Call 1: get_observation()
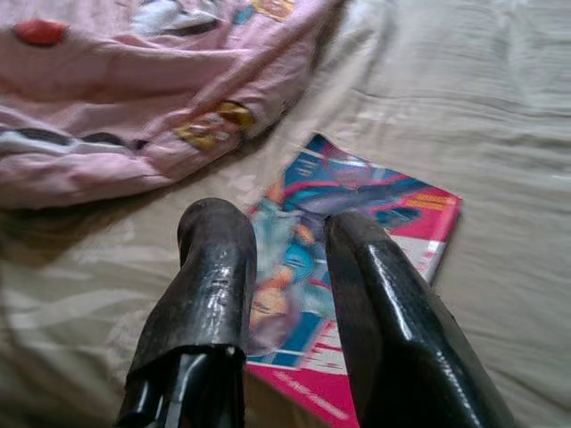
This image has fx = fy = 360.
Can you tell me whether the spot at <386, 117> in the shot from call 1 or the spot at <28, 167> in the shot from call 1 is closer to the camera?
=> The spot at <28, 167> in the shot from call 1
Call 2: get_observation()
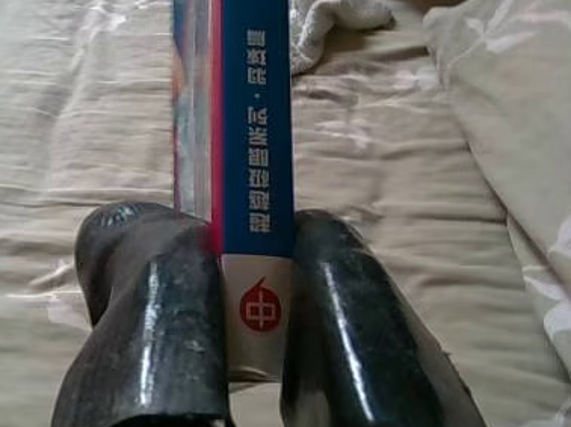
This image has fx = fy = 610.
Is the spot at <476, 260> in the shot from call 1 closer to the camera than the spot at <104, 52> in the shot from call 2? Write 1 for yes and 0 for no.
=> 1
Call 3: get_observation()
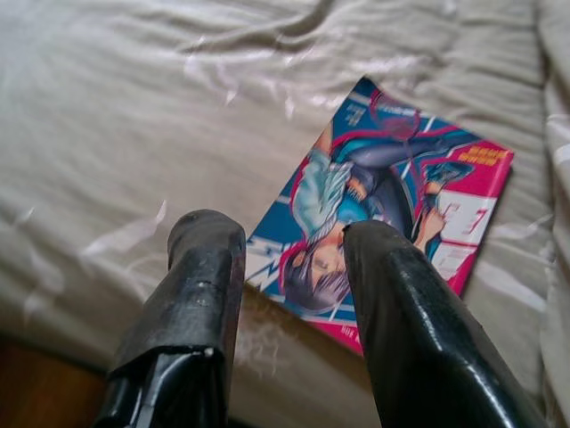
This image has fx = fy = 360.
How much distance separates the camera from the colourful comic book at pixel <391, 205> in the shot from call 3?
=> 27.8 cm
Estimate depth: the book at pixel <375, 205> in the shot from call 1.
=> 31.0 cm
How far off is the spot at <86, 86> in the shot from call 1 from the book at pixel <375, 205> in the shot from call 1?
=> 31.9 cm
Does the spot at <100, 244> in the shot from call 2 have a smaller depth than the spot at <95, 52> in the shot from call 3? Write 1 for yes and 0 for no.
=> 1
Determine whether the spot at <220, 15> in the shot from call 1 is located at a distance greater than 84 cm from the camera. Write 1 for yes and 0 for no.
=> 0
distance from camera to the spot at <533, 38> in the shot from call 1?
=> 47.5 cm
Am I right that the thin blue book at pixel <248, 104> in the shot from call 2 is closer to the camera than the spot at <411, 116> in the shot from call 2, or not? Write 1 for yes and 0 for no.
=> 1
